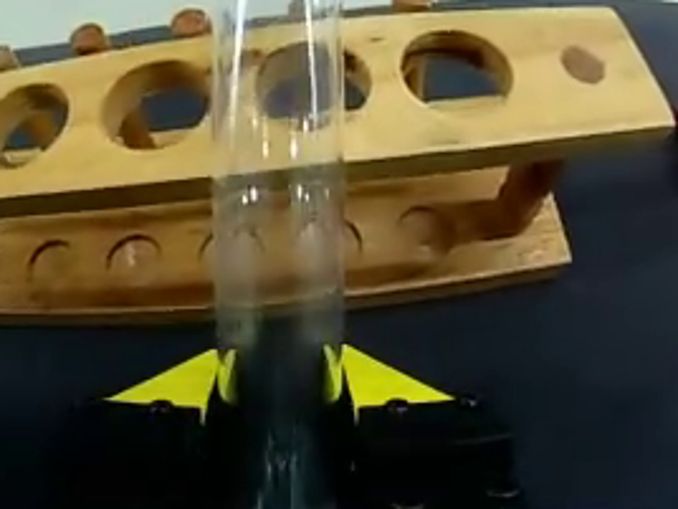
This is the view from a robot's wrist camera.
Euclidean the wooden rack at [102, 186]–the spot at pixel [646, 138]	10.7 centimetres
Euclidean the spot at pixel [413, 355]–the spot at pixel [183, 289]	7.2 centimetres
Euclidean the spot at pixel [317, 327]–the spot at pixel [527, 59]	6.6 centimetres
